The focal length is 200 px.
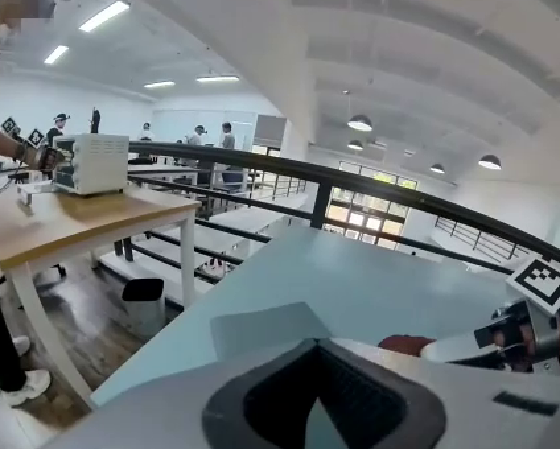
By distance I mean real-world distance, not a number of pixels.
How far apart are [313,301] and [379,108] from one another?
6195 mm

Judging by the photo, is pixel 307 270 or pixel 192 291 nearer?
pixel 307 270

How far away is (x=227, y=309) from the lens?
0.972ft

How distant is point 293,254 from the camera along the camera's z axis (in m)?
0.550

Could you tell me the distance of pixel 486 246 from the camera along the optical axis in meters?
3.876

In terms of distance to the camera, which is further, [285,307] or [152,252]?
[152,252]

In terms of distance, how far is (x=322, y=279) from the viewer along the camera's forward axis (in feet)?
1.425

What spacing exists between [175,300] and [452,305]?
4.747ft

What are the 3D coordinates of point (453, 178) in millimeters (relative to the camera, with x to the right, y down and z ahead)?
(6353, -1873, 5708)

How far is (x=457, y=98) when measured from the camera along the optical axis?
3.076m

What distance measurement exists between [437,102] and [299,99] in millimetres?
3400

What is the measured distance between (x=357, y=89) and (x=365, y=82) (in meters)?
0.346

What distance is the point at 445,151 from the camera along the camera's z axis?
5122 millimetres

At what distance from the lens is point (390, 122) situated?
16.909 feet

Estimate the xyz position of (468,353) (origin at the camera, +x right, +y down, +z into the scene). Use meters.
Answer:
(0.171, 0.119, 0.112)

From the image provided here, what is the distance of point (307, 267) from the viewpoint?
48.1cm

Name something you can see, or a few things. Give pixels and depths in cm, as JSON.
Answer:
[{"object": "notebook", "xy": [264, 330], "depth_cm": 25.1}, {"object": "cloth", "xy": [406, 344], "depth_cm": 16.6}]

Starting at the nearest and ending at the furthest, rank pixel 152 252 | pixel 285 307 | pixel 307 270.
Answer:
pixel 285 307, pixel 307 270, pixel 152 252
